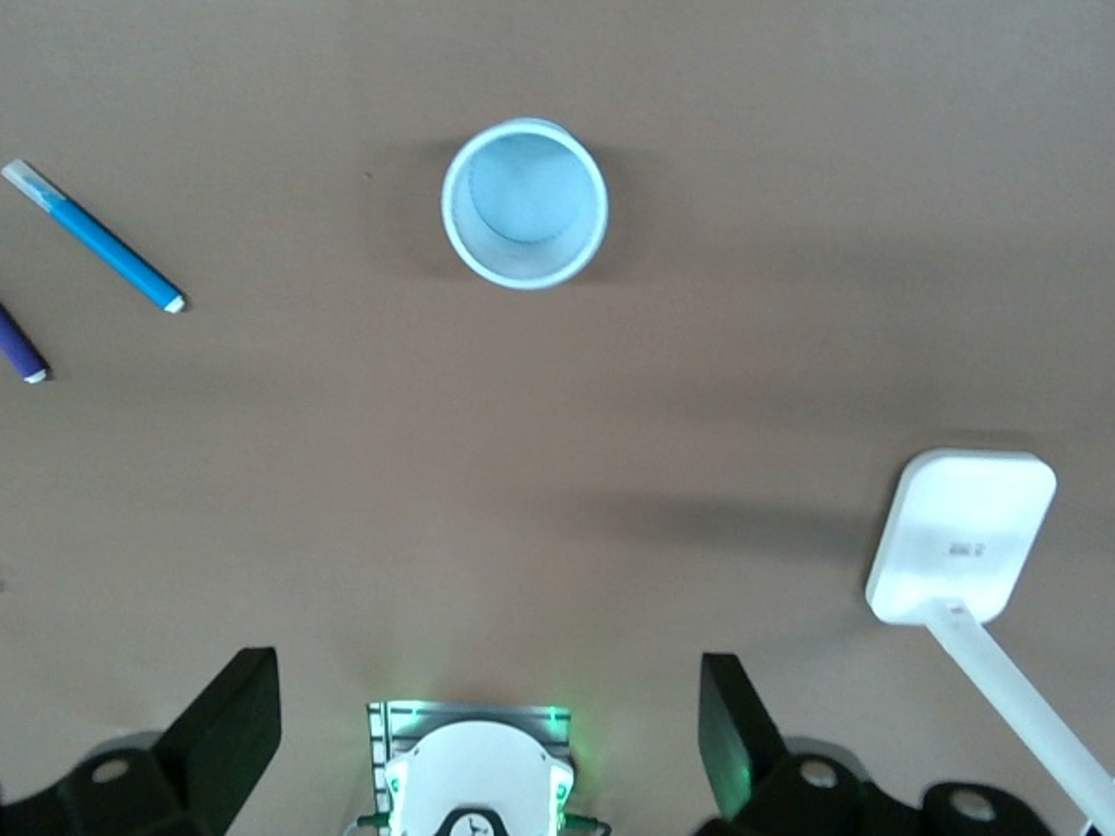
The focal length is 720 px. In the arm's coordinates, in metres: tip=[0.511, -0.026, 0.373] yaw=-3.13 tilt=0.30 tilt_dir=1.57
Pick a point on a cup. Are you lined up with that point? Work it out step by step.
Cup: at (526, 208)
Spot straight below the gripper: (524, 279)
Offset right in the image ≈ 0.003 m
Offset up in the image ≈ 0.050 m
Image right, in the arm's axes = (cos(yaw), sin(yaw)) = (cos(-3.13), sin(-3.13)) = (-1.000, -0.012)
Image up, in the arm's axes = (-sin(yaw), cos(yaw)) = (0.012, -1.000)
Move = offset right × image right + offset up × image up = 0.003 × (-1.000, -0.012) + 0.050 × (0.012, -1.000) = (-0.002, -0.050) m
Goal = tip + move = (0.511, -0.026) + (-0.002, -0.050) = (0.509, -0.076) m
Length of the move = √((-0.002)² + (-0.050)²) = 0.050 m
Lined up (within 0.02 m)? 0.050 ≥ 0.02, so no
